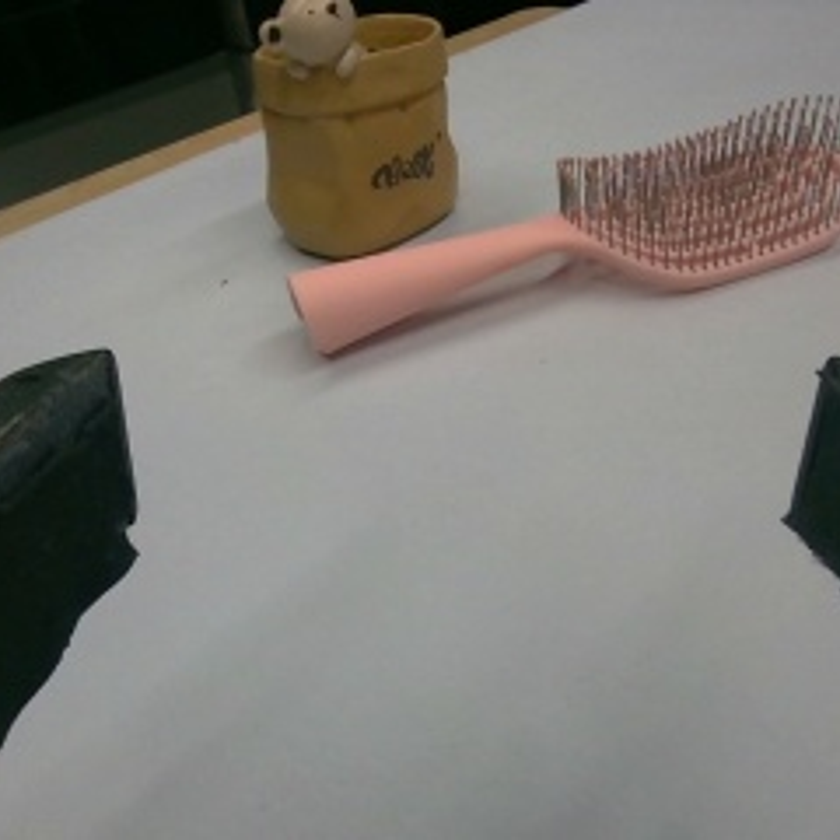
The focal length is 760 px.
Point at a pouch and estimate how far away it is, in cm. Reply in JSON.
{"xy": [362, 134], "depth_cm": 29.0}
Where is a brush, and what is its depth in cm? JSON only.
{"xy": [582, 229], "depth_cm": 27.5}
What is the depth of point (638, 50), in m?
0.506
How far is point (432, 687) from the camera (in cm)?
16.5
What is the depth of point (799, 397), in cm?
22.4
